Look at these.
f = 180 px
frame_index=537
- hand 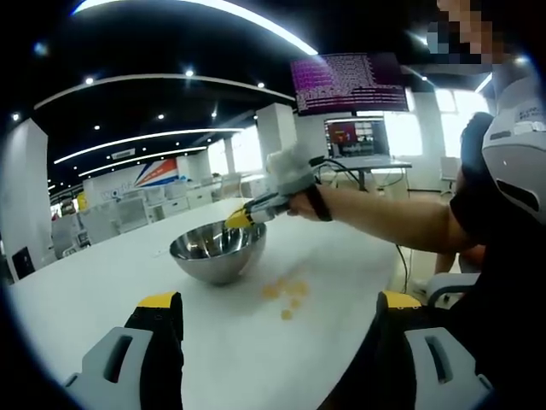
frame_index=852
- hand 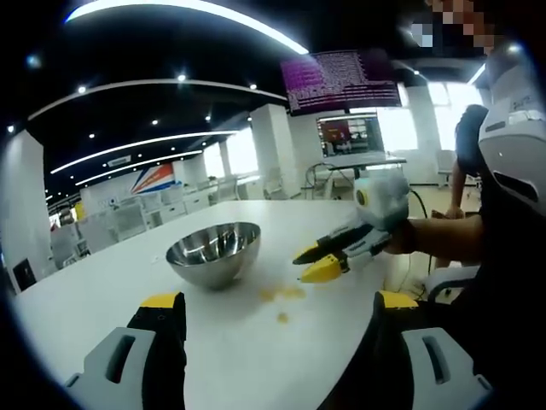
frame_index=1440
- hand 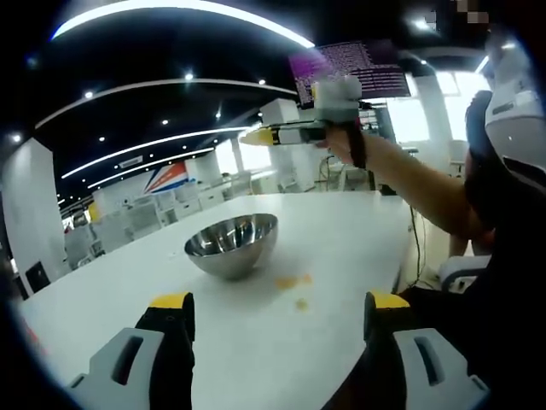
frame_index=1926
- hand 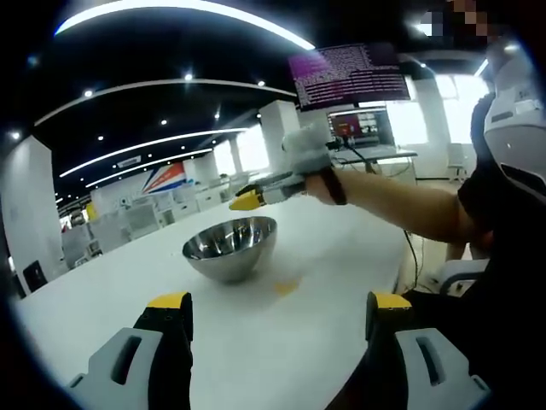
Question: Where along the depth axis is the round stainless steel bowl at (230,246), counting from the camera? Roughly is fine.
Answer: Roughly 43 cm from the viewpoint.

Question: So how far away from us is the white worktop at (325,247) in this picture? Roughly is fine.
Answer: Somewhere near 41 cm.

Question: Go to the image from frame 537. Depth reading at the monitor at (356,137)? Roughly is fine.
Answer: 85 cm from the camera.

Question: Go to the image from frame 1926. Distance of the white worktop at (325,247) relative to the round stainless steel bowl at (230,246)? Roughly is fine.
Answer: Roughly 22 cm in a straight line.

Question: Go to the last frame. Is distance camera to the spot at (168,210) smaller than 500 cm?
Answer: Yep.

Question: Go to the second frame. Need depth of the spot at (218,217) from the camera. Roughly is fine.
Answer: Its depth is about 96 cm.

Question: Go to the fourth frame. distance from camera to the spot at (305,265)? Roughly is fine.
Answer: The spot at (305,265) sits about 36 cm away.

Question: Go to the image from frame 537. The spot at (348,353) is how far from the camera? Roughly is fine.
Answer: Approximately 15 cm.

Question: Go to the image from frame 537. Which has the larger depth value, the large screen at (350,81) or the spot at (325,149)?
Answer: Looks like the spot at (325,149).

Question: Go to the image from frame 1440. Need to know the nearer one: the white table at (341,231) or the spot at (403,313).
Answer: Closer: the spot at (403,313)

